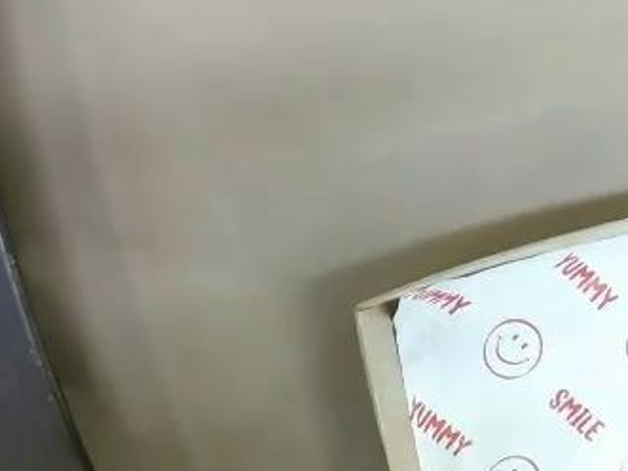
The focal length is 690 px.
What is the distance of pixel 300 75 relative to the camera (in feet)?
0.60

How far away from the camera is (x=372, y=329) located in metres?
0.18

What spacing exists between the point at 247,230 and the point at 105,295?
46 millimetres

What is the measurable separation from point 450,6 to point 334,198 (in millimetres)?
62

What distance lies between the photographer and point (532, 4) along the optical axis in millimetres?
180

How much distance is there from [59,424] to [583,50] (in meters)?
0.19

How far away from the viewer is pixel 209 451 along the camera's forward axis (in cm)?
19.8

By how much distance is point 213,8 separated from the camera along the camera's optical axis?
181 millimetres

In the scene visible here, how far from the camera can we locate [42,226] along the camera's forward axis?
7.46 inches

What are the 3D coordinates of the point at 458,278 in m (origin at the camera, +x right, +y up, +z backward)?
(0.040, -0.012, -0.190)

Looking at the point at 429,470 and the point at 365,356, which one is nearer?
the point at 365,356

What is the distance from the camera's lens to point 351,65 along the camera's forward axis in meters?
0.18

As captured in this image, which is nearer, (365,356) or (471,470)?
(365,356)

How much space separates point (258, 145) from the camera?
186 millimetres

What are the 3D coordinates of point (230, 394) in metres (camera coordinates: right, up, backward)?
(-0.025, -0.045, -0.196)

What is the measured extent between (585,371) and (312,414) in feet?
0.28

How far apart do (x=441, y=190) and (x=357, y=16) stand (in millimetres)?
53

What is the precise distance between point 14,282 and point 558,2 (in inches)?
6.44

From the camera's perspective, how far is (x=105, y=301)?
0.631 feet

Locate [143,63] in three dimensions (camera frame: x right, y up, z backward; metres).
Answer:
(-0.048, 0.048, -0.183)
